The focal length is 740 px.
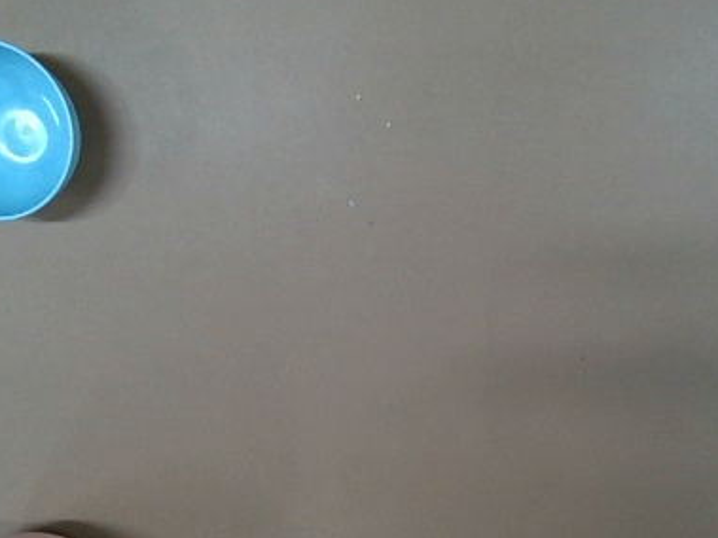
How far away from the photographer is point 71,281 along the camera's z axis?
2.122ft

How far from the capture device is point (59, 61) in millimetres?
622

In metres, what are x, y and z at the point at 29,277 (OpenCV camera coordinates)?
(-0.287, 0.008, 0.649)

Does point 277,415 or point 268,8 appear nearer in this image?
point 268,8

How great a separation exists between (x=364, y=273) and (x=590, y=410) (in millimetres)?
231

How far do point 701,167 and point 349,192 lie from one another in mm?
289

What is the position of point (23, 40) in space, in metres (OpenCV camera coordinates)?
(-0.272, -0.184, 0.622)

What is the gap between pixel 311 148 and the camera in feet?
2.027

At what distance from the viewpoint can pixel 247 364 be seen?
0.646 m

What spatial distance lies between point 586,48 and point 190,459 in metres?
0.488

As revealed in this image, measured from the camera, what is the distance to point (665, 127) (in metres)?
0.596

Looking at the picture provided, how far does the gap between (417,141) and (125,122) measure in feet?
0.793

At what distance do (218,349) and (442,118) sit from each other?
27.4cm

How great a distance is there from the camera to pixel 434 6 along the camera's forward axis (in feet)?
1.958

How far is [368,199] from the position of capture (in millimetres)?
620

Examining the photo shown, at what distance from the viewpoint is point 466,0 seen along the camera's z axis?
23.42 inches

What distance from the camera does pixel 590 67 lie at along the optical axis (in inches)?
23.41

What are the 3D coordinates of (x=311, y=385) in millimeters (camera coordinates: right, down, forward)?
(-41, 104, 645)

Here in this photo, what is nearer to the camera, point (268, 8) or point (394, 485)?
point (268, 8)

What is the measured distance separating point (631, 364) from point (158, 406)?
42.0cm
